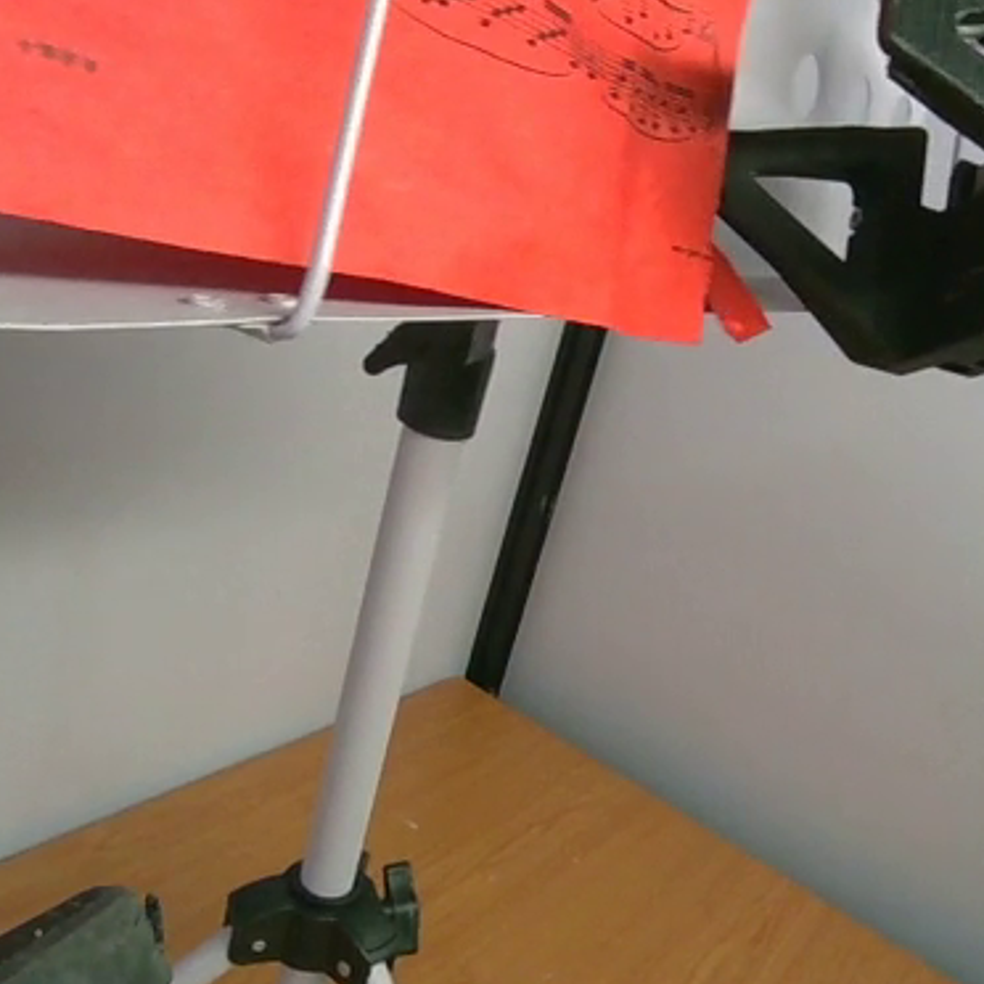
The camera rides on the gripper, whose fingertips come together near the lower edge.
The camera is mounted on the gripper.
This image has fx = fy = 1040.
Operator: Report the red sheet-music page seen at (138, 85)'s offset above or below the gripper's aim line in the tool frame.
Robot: up by 7.3 centimetres
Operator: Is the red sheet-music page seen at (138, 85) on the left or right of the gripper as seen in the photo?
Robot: left
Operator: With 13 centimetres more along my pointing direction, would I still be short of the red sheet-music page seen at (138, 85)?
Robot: no
